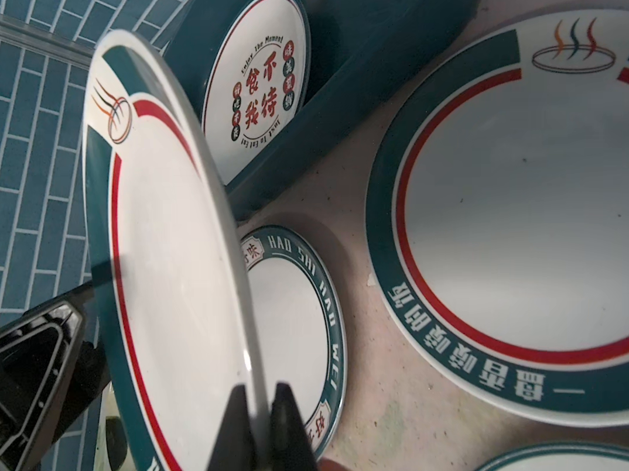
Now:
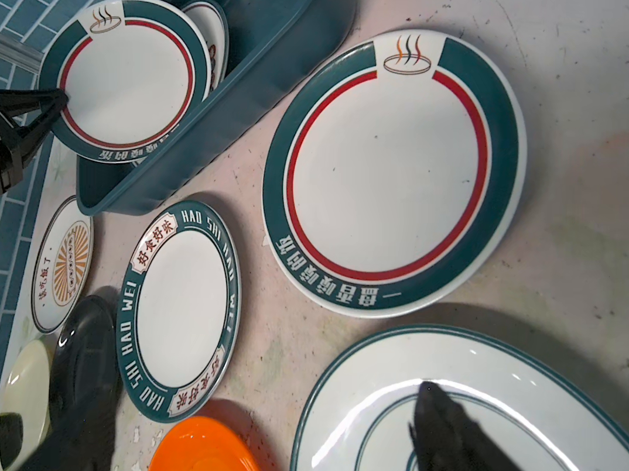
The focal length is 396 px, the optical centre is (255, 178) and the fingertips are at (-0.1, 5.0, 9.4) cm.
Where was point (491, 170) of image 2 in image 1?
out of view
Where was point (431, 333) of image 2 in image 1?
out of view
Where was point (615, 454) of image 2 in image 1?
out of view
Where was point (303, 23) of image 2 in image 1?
[413, 22]
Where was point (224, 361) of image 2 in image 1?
[331, 422]
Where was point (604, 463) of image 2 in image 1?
out of view
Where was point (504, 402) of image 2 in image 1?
out of view
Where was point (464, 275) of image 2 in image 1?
out of view
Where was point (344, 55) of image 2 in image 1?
[468, 49]
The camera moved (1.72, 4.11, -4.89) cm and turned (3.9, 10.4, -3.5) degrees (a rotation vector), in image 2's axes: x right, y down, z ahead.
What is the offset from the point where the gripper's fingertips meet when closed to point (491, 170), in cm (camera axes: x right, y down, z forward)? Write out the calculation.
In image 1: out of view, so can't triangulate
Depth by eye ≈ 22.0 cm
Right of the camera = (x - centre x) * depth / focal length = (491 - 255) * 22.0 / 396 = 13.1 cm
Down from the camera = (y - centre y) * depth / focal length = (170 - 178) * 22.0 / 396 = -0.4 cm
From the fingertips = (right, down, depth) - fingertips = (13.1, -0.4, 22.0) - (-0.1, 5.0, 9.4) = (13.2, -5.4, 12.6) cm
Between the fingers? no
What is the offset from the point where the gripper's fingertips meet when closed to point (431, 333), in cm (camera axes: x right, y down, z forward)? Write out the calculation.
In image 1: out of view, so can't triangulate
Depth by eye ≈ 21.2 cm
Right of the camera ≈ 9.4 cm
Down from the camera ≈ 7.8 cm
From the fingertips = (right, down, depth) - fingertips = (9.4, 7.8, 21.2) - (-0.1, 5.0, 9.4) = (9.5, 2.8, 11.8) cm
Between the fingers? no
